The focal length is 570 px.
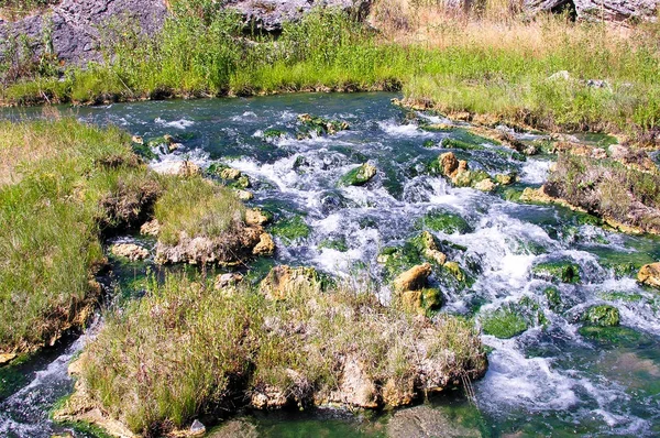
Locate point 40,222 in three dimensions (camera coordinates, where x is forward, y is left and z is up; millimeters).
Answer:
(7527, 3843, -51)

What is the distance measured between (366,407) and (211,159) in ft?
25.5

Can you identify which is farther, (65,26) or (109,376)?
(65,26)

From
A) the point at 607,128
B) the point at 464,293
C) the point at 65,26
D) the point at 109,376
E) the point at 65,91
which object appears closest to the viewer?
the point at 109,376

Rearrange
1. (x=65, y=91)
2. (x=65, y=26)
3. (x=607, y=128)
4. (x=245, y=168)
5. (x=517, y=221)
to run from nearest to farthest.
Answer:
(x=517, y=221)
(x=245, y=168)
(x=607, y=128)
(x=65, y=91)
(x=65, y=26)

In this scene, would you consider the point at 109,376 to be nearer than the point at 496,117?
Yes

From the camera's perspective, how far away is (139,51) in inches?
730

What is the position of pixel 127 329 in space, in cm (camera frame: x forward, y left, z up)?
(545, 195, -106)

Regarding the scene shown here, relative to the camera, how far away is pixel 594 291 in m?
7.21

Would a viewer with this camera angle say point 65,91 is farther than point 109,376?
Yes

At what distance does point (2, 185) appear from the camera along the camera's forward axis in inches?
345

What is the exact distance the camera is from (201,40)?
18828mm

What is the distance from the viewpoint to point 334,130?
13.5 m

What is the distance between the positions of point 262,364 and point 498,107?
11292mm

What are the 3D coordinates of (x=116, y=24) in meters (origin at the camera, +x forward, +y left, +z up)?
(20.12, 7.58, 6.88)

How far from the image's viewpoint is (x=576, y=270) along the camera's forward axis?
24.7ft

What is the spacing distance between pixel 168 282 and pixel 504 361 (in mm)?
3637

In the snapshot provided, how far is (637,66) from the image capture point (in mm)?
15156

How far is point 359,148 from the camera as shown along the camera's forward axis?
39.8 feet

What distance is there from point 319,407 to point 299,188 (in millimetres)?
5724

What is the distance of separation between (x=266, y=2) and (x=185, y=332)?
64.8 feet

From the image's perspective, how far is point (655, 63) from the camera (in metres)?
14.9

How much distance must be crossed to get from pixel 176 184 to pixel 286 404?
5.10 meters
